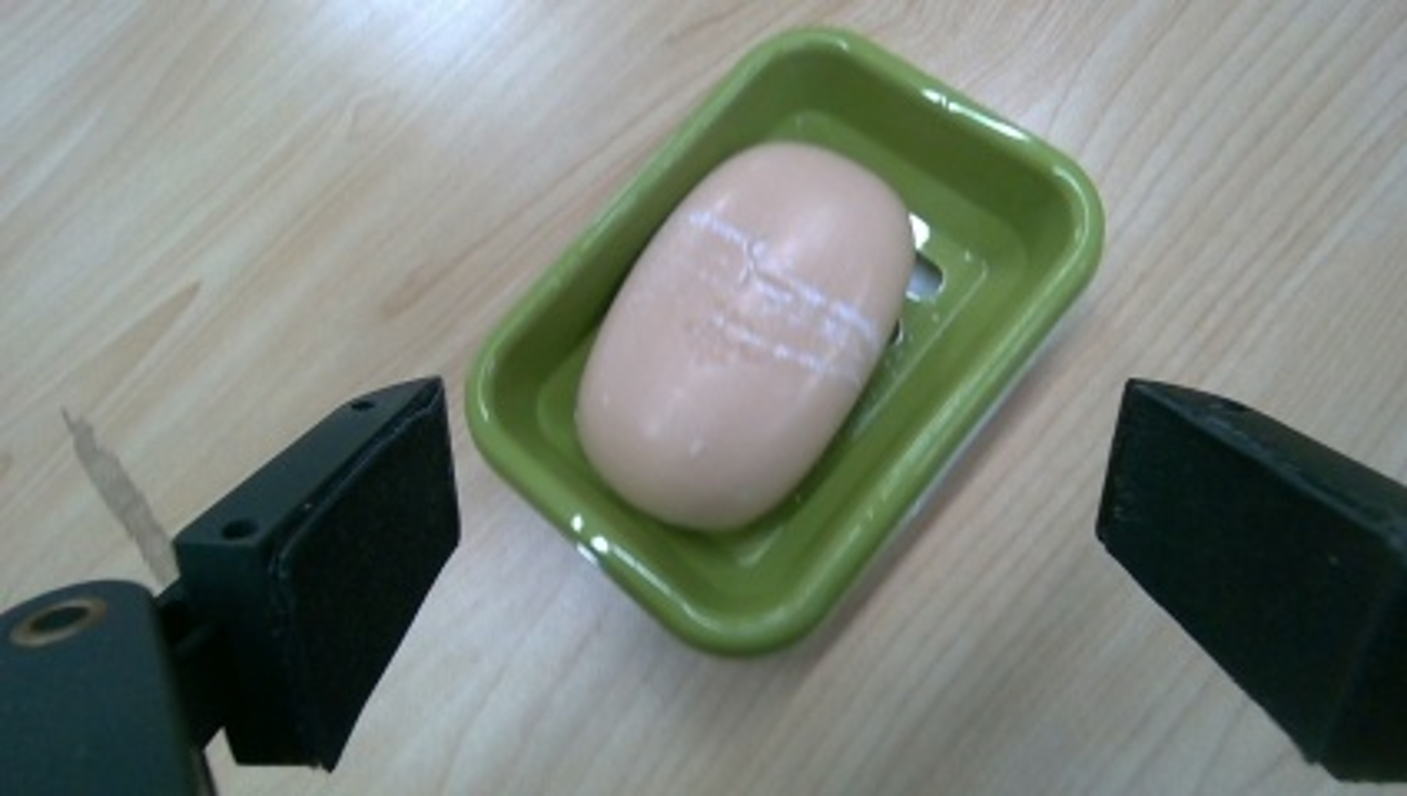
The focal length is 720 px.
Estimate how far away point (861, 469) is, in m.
0.160
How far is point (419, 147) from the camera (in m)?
0.220
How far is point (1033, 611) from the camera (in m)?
0.163
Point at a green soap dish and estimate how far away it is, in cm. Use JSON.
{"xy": [1030, 184], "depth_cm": 15.6}
